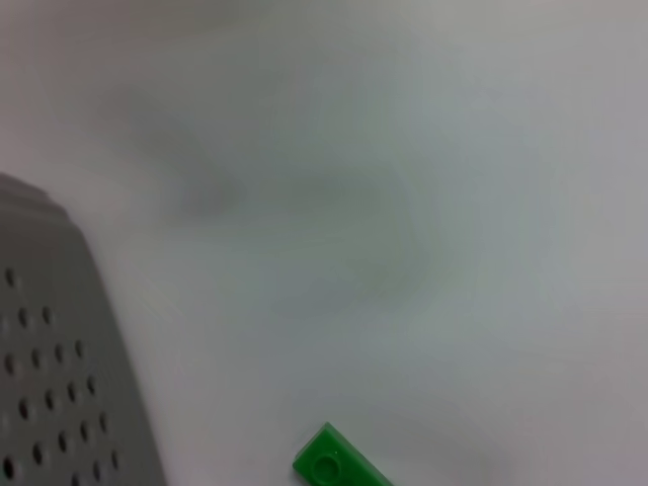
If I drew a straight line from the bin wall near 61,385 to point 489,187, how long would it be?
approx. 14 cm
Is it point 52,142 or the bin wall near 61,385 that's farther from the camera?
point 52,142
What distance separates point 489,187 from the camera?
approx. 20 cm
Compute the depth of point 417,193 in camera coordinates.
approx. 20 cm
